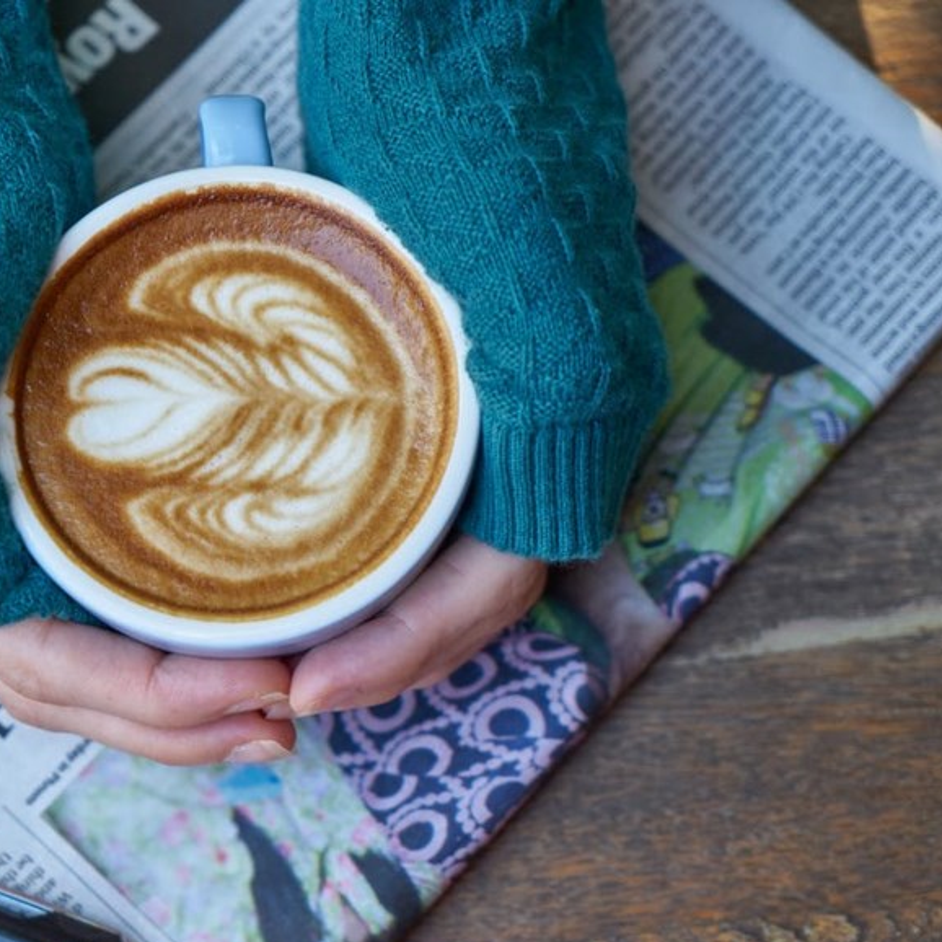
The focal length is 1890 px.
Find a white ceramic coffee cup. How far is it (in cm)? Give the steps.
Location: (343, 605)
Edge pixels: (250, 101), (250, 654)
Size in pixels = 654 - 101 = 553 px
Physical size ≈ 10.5 cm
Depth = focal length × physical size / size in pixels = 1890 × 10.5 / 553 = 35.9 cm
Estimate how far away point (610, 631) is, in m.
0.42
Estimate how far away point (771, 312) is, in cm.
43.9
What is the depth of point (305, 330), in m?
0.37
